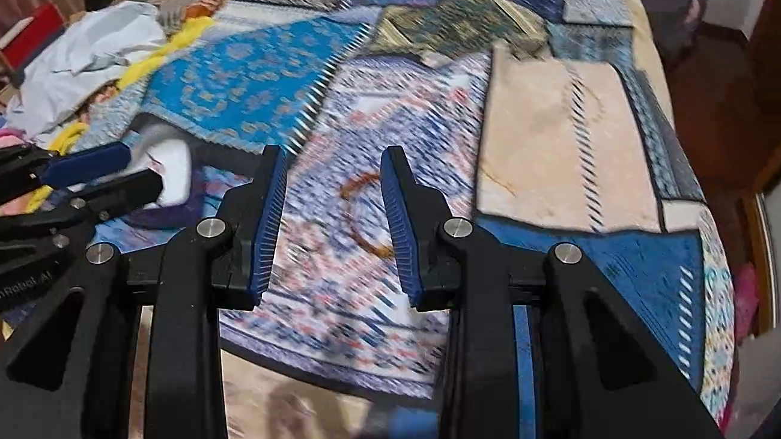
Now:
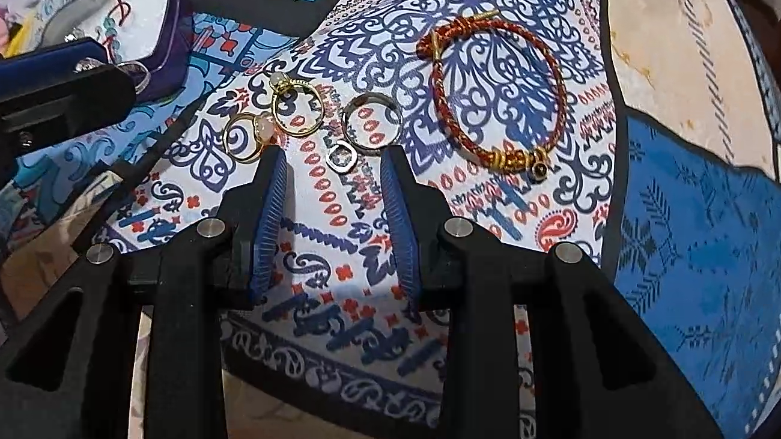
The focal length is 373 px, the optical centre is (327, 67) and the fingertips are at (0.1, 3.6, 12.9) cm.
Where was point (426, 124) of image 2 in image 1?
[344, 234]
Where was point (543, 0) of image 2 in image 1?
[422, 151]
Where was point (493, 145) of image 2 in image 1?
[382, 244]
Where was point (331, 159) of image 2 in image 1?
[290, 254]
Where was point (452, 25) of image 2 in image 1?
[359, 179]
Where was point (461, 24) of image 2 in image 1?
[363, 178]
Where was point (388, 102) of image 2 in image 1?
[321, 224]
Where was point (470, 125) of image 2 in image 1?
[369, 234]
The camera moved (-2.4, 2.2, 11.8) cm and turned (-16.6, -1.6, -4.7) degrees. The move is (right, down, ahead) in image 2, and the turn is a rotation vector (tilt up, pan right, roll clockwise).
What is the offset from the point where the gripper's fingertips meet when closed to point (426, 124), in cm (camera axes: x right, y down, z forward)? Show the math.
Match in image 1: (344, 234)
Lens distortion: small
Corrected for the turn = (344, 234) rotated by (16.6, 1.6, 4.7) degrees = (344, 118)
Disparity in x = 344 - 426 = -82 px
Pixels from centre = 344 - 327 = 17 px
Depth = (focal length × move right - pixels from centre × move ahead) / disparity = (373 × (-2.4) - 17 × 11.8) / (-82) = (-895.2 - 200.6) / (-82) = -1095.8 / (-82) = 13.4 cm
Right of the camera ≈ 3.7 cm
Down from the camera ≈ 2.1 cm
Offset = (right, down, depth) - fingertips = (3.7, 2.1, 13.4) - (0.1, 3.6, 12.9) = (3.6, -1.5, 0.5) cm
Would the fingertips close on that exact spot? maybe
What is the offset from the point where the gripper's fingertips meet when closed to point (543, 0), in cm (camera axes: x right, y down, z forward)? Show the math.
Match in image 1: (422, 151)
Lens distortion: too large to triangulate
Estimated depth ≈ 15.2 cm
Right of the camera ≈ 10.2 cm
Down from the camera ≈ -3.2 cm
Offset = (right, down, depth) - fingertips = (10.2, -3.2, 15.2) - (0.1, 3.6, 12.9) = (10.1, -6.8, 2.3) cm
Would the fingertips close on that exact spot? no
